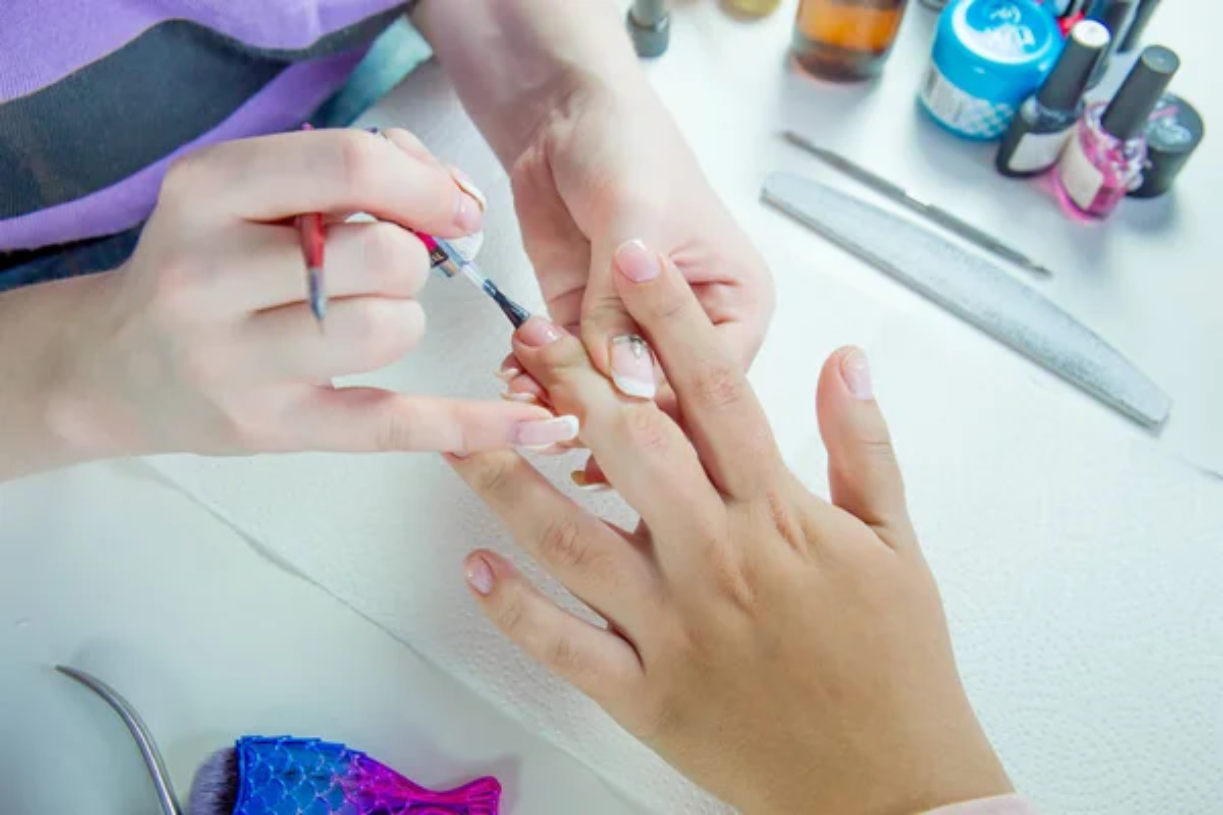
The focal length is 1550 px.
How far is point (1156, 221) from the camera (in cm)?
58.3
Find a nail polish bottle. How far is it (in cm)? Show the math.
Location: (1113, 139)
Endpoints: (1073, 212), (1162, 47)
Size in pixels = √((1162 - 1073)² + (212 - 47)²) = 187 px
True size ≈ 6.8 cm
Distance = focal length · true size / size in pixels = 1550 · 6.8 / 187 = 56.4 cm
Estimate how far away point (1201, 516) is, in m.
0.522
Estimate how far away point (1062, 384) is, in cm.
54.6
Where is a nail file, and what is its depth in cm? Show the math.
Location: (971, 292)
Endpoints: (771, 178), (1171, 406)
Size in pixels = √((1171 - 771)² + (406 - 178)²) = 460 px
True size ≈ 16.5 cm
Distance = focal length · true size / size in pixels = 1550 · 16.5 / 460 = 55.6 cm
